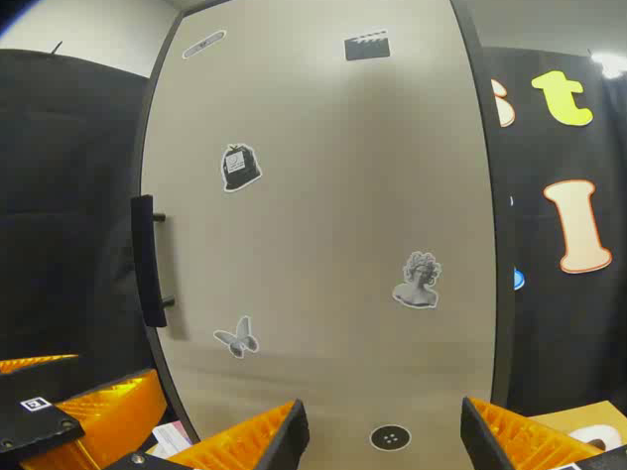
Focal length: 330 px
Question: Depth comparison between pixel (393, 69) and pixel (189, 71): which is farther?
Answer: pixel (189, 71)

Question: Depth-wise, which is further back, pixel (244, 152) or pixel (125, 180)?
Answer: pixel (125, 180)

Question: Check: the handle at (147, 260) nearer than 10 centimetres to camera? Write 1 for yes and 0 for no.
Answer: 0

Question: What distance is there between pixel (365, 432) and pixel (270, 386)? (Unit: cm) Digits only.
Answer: 10.8

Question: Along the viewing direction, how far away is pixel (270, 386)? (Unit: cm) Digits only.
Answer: 27.8

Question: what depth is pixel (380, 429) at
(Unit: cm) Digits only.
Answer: 24.8

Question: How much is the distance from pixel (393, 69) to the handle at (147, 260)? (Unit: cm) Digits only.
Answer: 30.8

